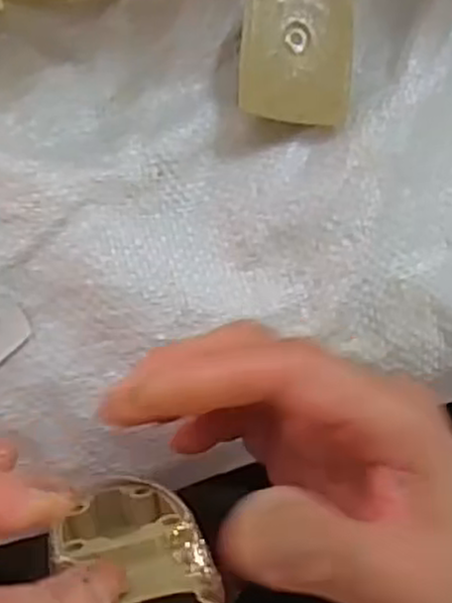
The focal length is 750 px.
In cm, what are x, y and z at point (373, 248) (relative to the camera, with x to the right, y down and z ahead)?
(5.3, -1.8, 27.8)

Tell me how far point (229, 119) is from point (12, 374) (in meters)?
0.124

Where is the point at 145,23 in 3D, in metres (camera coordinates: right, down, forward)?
(-0.031, -0.104, 0.297)

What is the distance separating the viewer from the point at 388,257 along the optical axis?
280 millimetres

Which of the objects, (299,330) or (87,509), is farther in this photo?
(299,330)

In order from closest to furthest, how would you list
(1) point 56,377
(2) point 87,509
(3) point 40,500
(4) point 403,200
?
(3) point 40,500 < (2) point 87,509 < (1) point 56,377 < (4) point 403,200

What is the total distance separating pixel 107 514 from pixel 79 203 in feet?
0.358

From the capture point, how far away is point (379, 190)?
0.280 metres

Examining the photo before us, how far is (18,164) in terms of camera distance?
26.3cm

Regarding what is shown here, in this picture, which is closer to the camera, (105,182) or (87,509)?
(87,509)

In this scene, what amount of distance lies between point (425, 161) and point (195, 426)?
13.8 centimetres

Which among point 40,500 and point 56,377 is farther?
point 56,377

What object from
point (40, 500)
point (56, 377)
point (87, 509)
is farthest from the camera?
point (56, 377)

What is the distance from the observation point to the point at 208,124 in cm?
28.6

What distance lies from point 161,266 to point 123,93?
0.071 m

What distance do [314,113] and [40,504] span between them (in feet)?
0.603

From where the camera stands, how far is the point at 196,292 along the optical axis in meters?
0.266

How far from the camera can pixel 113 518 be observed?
0.707 ft

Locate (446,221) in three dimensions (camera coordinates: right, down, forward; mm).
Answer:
(84, -29, 294)

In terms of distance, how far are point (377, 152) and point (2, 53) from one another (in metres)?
0.142

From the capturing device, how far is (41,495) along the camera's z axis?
165 mm

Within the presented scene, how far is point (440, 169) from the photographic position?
0.297 metres

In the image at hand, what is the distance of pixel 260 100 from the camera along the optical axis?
28.1 cm
